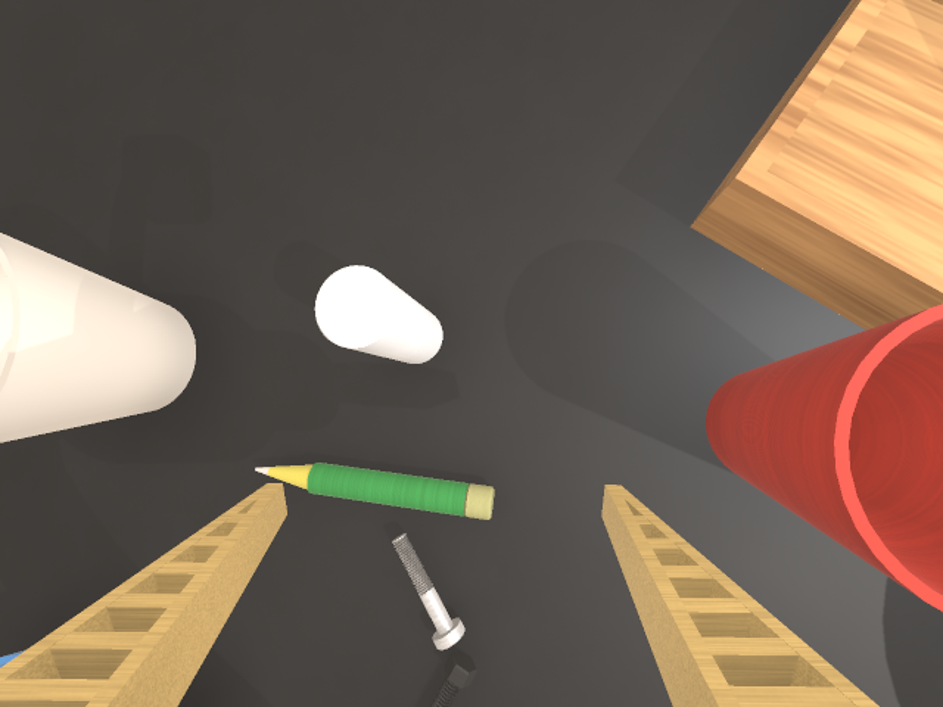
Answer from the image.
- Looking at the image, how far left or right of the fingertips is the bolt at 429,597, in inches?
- Left 0.5 in.
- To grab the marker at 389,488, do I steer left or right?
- Left.
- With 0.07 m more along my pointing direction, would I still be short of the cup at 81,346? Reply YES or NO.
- NO.
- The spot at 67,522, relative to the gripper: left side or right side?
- Left.
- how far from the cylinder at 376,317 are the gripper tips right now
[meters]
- 0.064 m.
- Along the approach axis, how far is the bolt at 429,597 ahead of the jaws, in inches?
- 1.9 in.
